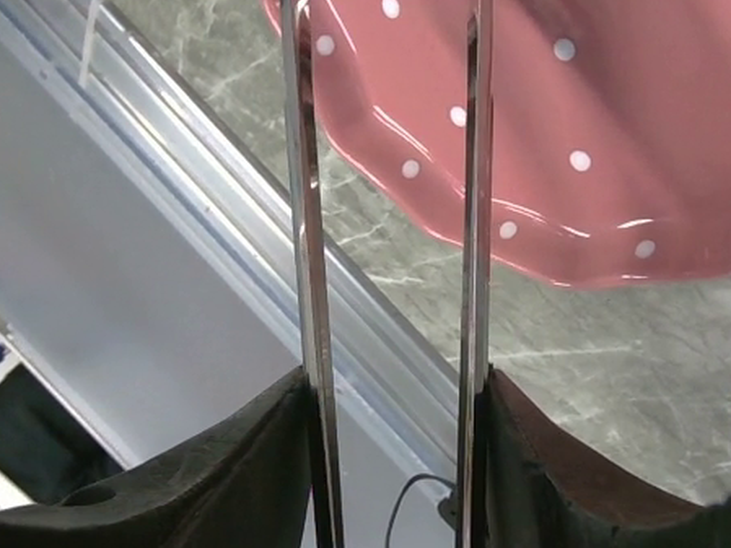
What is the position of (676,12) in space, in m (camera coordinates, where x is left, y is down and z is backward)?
(-0.078, -0.066, -0.157)

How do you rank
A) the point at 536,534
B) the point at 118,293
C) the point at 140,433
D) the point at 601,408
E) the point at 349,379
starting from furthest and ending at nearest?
the point at 140,433 → the point at 118,293 → the point at 349,379 → the point at 601,408 → the point at 536,534

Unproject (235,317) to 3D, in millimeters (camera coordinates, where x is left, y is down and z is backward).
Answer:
(79, 27, -401)

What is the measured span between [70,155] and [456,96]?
0.295 meters

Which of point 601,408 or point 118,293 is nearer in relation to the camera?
point 601,408

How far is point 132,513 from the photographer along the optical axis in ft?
0.219

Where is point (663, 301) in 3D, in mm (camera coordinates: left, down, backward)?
(-103, 9, -212)

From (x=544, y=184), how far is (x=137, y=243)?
301 millimetres

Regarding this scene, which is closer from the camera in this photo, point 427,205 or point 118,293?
point 427,205

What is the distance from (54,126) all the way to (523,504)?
0.407 m

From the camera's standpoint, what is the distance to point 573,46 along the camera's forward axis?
0.178 m

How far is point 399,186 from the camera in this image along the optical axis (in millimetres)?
231

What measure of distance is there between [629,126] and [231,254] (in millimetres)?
239

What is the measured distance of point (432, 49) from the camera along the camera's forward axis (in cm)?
20.7

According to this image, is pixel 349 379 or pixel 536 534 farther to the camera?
pixel 349 379

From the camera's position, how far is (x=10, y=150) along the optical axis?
1.530 feet

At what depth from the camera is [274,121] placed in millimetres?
287

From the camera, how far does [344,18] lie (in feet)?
0.732

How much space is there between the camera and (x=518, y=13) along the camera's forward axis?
183mm

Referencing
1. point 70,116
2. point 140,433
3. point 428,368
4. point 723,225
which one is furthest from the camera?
point 140,433

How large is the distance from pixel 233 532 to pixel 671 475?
0.225 meters

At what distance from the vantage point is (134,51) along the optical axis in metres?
0.321

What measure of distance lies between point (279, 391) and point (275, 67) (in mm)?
181
